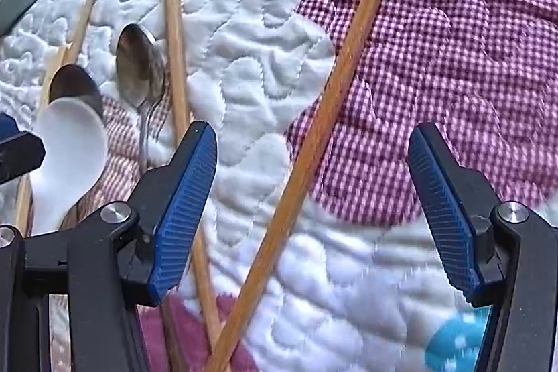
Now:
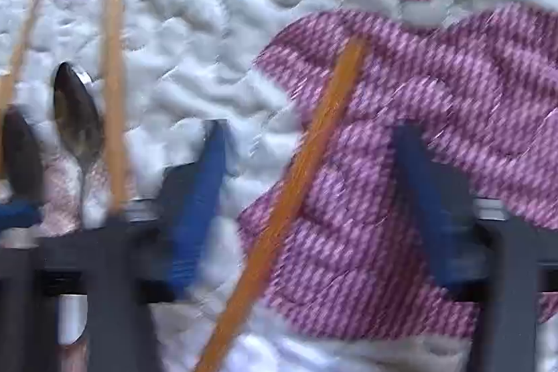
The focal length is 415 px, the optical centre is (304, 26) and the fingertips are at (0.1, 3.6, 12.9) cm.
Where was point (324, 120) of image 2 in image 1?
[352, 46]
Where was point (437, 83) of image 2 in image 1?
[438, 9]
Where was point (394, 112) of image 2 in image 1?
[407, 33]
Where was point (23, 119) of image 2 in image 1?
[89, 78]
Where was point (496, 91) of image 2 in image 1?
[484, 11]
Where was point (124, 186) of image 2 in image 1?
[184, 120]
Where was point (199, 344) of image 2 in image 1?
[251, 252]
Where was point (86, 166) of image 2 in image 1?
[145, 113]
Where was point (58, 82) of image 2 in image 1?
[127, 41]
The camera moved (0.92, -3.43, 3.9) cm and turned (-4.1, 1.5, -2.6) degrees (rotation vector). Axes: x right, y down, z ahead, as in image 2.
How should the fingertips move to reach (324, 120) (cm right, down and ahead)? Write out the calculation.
Match in image 1: (352, 46)
Lens distortion: small
With the camera's turn undone = (352, 46) rotated by (4.1, -1.5, 2.6) degrees = (341, 18)
Parallax in y = 18 - 120 = -102 px
Pixels from centre = 18 - 26 = -8 px
Depth = (focal length · move down - pixels from centre · move ahead) / parallax = (415 · (-3.43) - (-8) · 3.9) / (-102) = (-1423.45 - (-31.2)) / (-102) = -1392.25 / (-102) = 13.6 cm
Right of the camera = (x - centre x) · depth / focal length = (324 - 304) · 13.6 / 415 = 0.7 cm
Down from the camera = (y - centre y) · depth / focal length = (120 - 26) · 13.6 / 415 = 3.1 cm
Offset = (right, down, depth) - fingertips = (0.7, 3.1, 13.6) - (0.1, 3.6, 12.9) = (0.6, -0.5, 0.7) cm
Between the fingers? maybe
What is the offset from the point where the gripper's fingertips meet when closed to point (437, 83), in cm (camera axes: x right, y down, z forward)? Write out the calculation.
Match in image 1: (438, 9)
Lens distortion: small
With the camera's turn undone = (438, 9) rotated by (4.1, -1.5, 2.6) degrees = (428, -15)
Parallax in y = -15 - 83 = -98 px
Pixels from centre = -15 - 26 = -41 px
Depth = (focal length · move down - pixels from centre · move ahead) / parallax = (415 · (-3.43) - (-41) · 3.9) / (-98) = (-1423.45 - (-159.9)) / (-98) = -1263.55 / (-98) = 12.9 cm
Right of the camera ≈ 4.3 cm
Down from the camera ≈ 1.8 cm
Offset = (right, down, depth) - fingertips = (4.3, 1.8, 12.9) - (0.1, 3.6, 12.9) = (4.2, -1.8, 0.0) cm
Between the fingers? maybe
